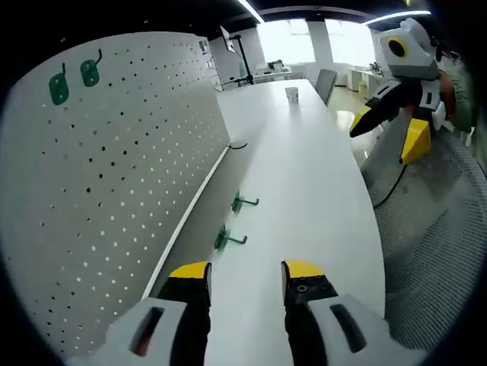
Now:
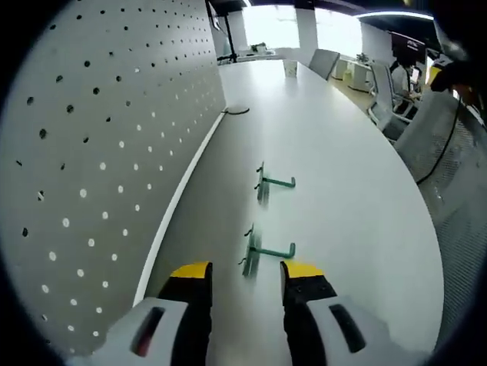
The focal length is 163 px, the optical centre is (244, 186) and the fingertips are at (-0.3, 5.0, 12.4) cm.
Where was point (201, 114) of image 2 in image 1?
[204, 153]
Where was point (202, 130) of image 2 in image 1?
[204, 168]
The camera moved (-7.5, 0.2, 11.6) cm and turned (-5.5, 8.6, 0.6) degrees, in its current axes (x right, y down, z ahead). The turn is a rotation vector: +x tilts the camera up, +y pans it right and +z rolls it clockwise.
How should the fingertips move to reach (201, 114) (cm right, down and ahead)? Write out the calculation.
Same point in image 1: (204, 153)
Lens distortion: too large to triangulate
Depth ≈ 23.9 cm
Right of the camera ≈ -6.9 cm
Down from the camera ≈ -11.5 cm
From the fingertips = (right, down, depth) − fingertips = (-6.9, -11.5, 23.9) − (-0.3, 5.0, 12.4) = (-6.6, -16.5, 11.5) cm
Would closing now pinch that exact spot? no
